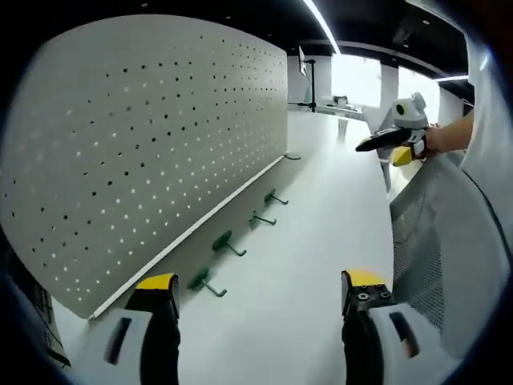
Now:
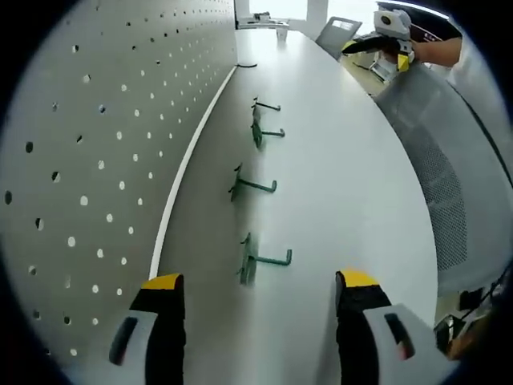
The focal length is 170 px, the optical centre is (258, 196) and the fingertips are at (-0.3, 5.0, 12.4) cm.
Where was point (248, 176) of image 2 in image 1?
[231, 242]
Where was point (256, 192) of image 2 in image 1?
[231, 252]
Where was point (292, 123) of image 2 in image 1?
[293, 215]
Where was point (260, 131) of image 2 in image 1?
[256, 216]
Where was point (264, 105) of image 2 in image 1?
[276, 198]
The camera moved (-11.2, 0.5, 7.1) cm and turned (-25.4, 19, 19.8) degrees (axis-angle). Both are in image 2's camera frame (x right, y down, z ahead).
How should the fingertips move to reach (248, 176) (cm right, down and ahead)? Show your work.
Same point in image 1: (231, 242)
Lens distortion: small
Without the rotation = (231, 242) rotated by (25.4, -19, -19.8) degrees = (176, 184)
Parallax in x = 176 - 248 = -72 px
Pixels from centre = 176 - 258 = -82 px
Depth = (focal length · move right - pixels from centre · move ahead) / parallax = (170 · (-11.2) - (-82) · 7.1) / (-72) = (-1904 - (-582.2)) / (-72) = -1321.8 / (-72) = 18.4 cm
Right of the camera = (x - centre x) · depth / focal length = (248 - 258) · 18.4 / 170 = -1.1 cm
Down from the camera = (y - centre y) · depth / focal length = (176 - 196) · 18.4 / 170 = -2.2 cm
Offset = (right, down, depth) - fingertips = (-1.1, -2.2, 18.4) - (-0.3, 5.0, 12.4) = (-0.8, -7.2, 6.0) cm
Between the fingers? no
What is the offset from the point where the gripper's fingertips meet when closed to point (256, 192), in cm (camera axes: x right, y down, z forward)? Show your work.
Same point in image 1: (231, 252)
Lens distortion: small
Without the rotation = (231, 252) rotated by (25.4, -19, -19.8) degrees = (181, 193)
Parallax in x = 181 - 256 = -75 px
Pixels from centre = 181 - 258 = -77 px
Depth = (focal length · move right - pixels from centre · move ahead) / parallax = (170 · (-11.2) - (-77) · 7.1) / (-75) = (-1904 - (-546.7)) / (-75) = -1357.3 / (-75) = 18.1 cm
Right of the camera = (x - centre x) · depth / focal length = (256 - 258) · 18.1 / 170 = -0.2 cm
Down from the camera = (y - centre y) · depth / focal length = (192 - 196) · 18.1 / 170 = -0.4 cm
Offset = (right, down, depth) - fingertips = (-0.2, -0.4, 18.1) - (-0.3, 5.0, 12.4) = (0.1, -5.4, 5.7) cm
Between the fingers? no
